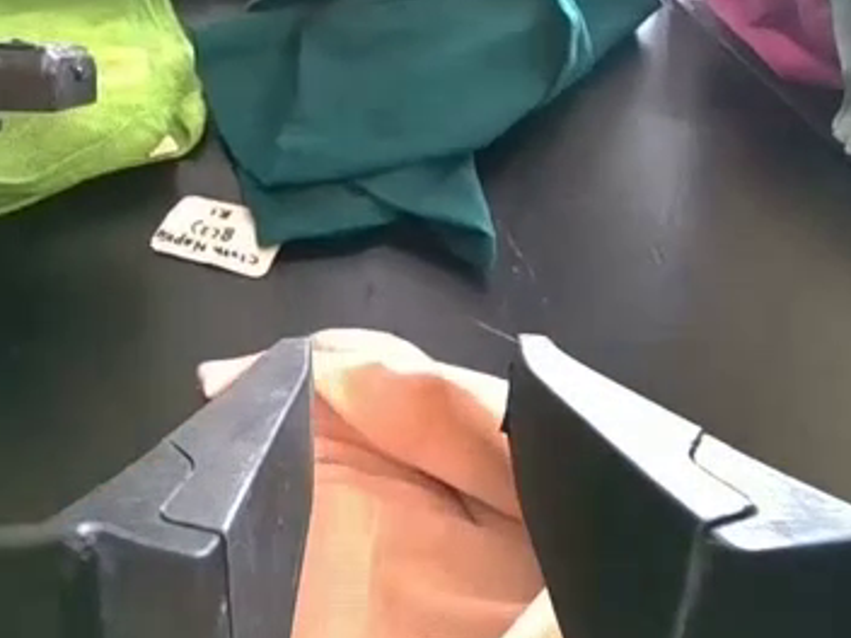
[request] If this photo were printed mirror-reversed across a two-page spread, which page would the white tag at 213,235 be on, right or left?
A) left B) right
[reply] B) right
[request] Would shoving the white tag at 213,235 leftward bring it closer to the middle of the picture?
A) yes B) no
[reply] B) no
